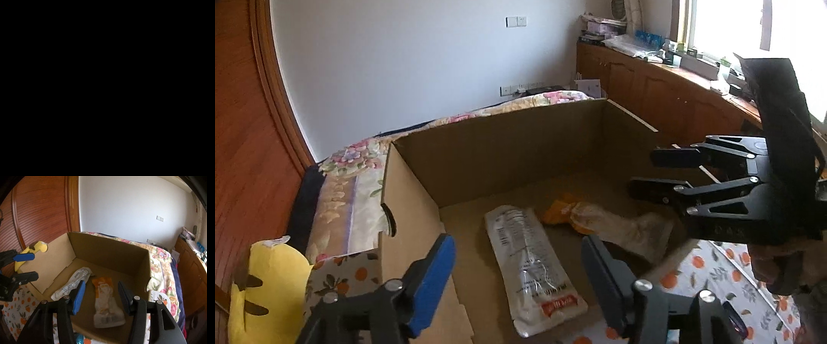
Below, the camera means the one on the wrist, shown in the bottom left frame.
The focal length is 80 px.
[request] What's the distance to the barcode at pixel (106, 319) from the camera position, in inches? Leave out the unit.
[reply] 5.7
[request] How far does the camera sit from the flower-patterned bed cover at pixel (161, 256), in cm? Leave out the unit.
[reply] 80.4
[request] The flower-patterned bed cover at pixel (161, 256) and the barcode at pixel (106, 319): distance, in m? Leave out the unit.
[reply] 1.023
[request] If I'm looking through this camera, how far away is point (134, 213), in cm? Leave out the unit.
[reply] 133.5
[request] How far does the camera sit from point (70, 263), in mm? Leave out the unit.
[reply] 327
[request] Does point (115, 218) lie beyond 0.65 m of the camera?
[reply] yes
